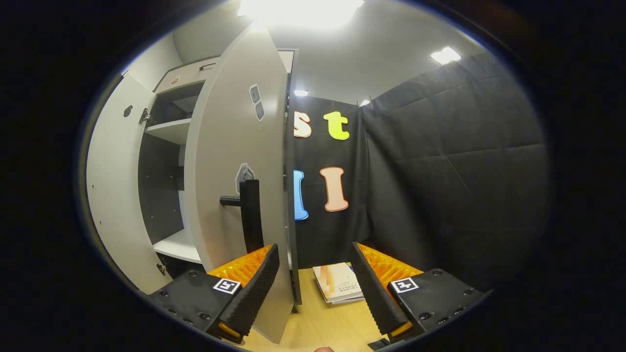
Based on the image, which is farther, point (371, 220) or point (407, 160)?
point (371, 220)

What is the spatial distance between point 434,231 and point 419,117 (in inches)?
27.51

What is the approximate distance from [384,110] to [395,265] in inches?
43.48

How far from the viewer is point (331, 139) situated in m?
1.018

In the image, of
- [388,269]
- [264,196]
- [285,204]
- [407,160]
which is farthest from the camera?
[407,160]

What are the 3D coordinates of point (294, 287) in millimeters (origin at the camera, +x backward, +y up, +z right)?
(-339, -349, -55)

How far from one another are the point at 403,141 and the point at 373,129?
29.8 centimetres

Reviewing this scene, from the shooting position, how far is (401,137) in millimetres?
792

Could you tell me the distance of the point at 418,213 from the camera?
68.3 centimetres

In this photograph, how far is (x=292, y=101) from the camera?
336 mm

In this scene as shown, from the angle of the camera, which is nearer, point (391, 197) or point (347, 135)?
point (391, 197)

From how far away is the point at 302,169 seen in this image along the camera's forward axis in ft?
2.907

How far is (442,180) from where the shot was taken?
55.8 cm

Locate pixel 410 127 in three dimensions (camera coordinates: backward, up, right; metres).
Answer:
(-0.724, 0.336, 0.553)

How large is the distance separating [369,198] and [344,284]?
65.9 cm

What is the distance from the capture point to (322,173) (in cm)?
93.8

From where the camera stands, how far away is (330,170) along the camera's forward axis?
0.965 metres

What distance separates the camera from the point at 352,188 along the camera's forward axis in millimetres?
1026

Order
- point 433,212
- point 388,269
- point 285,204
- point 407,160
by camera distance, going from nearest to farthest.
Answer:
point 388,269 < point 285,204 < point 433,212 < point 407,160

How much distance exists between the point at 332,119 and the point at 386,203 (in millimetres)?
760

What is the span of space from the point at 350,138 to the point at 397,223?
0.738 meters

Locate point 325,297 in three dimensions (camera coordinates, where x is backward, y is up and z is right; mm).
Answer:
(-430, -510, 45)
